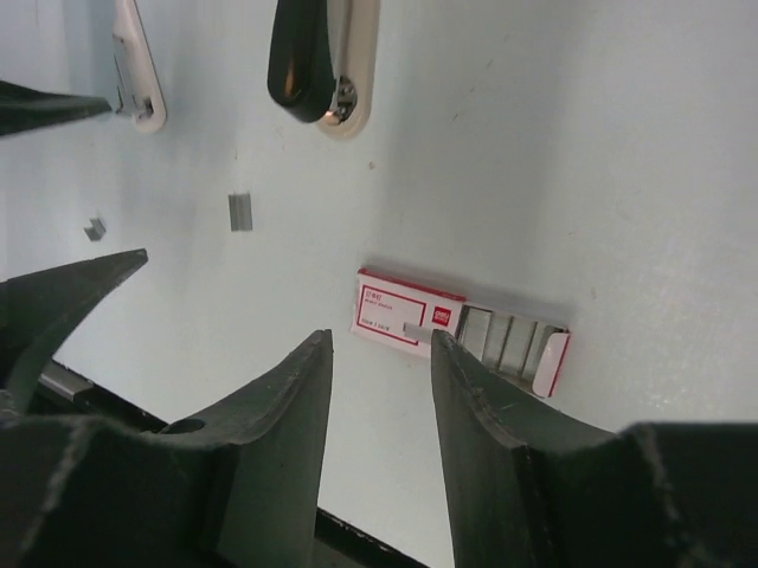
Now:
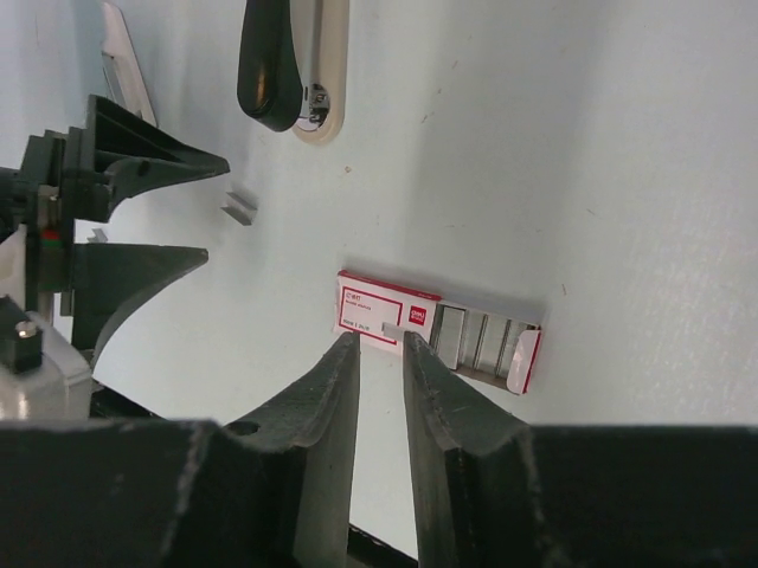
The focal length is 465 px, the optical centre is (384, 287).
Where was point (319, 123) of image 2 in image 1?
[343, 117]
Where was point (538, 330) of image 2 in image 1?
[567, 333]
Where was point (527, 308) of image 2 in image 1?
[555, 311]
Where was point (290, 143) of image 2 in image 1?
[312, 137]
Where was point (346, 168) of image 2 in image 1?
[370, 164]
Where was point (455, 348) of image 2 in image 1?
[479, 350]
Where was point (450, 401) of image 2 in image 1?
on the gripper
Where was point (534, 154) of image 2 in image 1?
[568, 156]
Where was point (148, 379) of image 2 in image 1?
[143, 378]
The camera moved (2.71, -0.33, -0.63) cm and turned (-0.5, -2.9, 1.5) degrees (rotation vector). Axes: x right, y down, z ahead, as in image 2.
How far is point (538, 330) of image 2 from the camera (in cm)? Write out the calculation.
Same point in image 1: (567, 333)
Lens distortion: small
Corrected for the turn = (567, 333) rotated by (0.5, 2.9, -1.5) degrees = (596, 325)
Parallax in x = 596 - 538 = 58 px
Pixels from centre = 596 - 384 = 212 px
Depth = (focal length · move right - pixels from centre · move ahead) / parallax = (465 · 2.71 - 212 · (-0.63)) / 58 = (1260.15 - (-133.56)) / 58 = 1393.71 / 58 = 24.0 cm
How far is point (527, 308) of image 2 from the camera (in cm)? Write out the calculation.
Same point in image 1: (555, 311)
Lens distortion: small
Corrected for the turn = (555, 311) rotated by (0.5, 2.9, -1.5) degrees = (583, 302)
Parallax in x = 583 - 527 = 56 px
Pixels from centre = 583 - 384 = 199 px
Depth = (focal length · move right - pixels from centre · move ahead) / parallax = (465 · 2.71 - 199 · (-0.63)) / 56 = (1260.15 - (-125.37)) / 56 = 1385.52 / 56 = 24.7 cm
